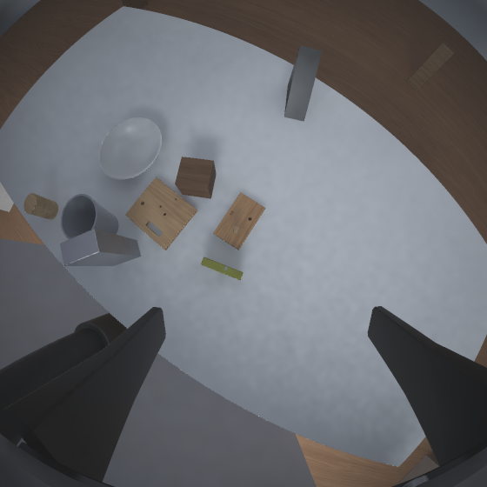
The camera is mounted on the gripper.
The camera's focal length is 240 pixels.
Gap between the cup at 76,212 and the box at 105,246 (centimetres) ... 0.8 centimeters
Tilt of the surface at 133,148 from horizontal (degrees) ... 0 deg
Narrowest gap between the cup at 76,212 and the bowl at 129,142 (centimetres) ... 5.5 centimeters
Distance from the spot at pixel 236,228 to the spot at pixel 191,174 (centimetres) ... 11.1 centimeters
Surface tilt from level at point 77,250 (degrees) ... 0 deg
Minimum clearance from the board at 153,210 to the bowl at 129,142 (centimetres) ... 2.2 centimeters
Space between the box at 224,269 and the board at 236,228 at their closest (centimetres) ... 3.2 centimeters
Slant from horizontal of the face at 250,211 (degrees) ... 0 deg
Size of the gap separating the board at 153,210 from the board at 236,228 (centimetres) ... 4.6 centimeters
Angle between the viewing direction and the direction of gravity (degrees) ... 5 deg
